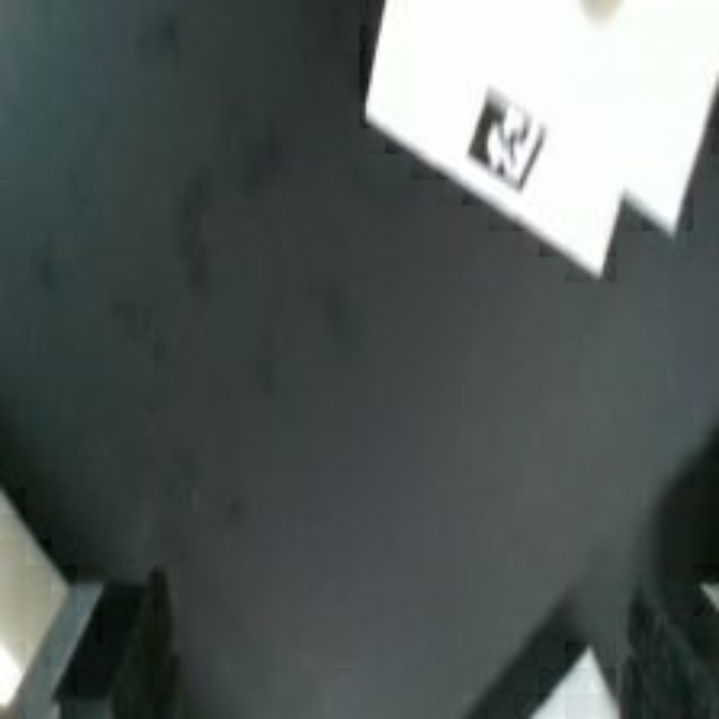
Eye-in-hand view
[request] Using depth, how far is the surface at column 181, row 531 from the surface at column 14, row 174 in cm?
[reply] roughly 9.3 cm
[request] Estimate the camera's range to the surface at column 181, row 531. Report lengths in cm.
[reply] 20.2 cm, roughly.
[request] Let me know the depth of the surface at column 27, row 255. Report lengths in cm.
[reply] Depth: 18.3 cm.
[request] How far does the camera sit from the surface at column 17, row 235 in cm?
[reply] It's about 18.2 cm away.
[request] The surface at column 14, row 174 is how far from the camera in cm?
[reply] The surface at column 14, row 174 sits about 17.9 cm away.
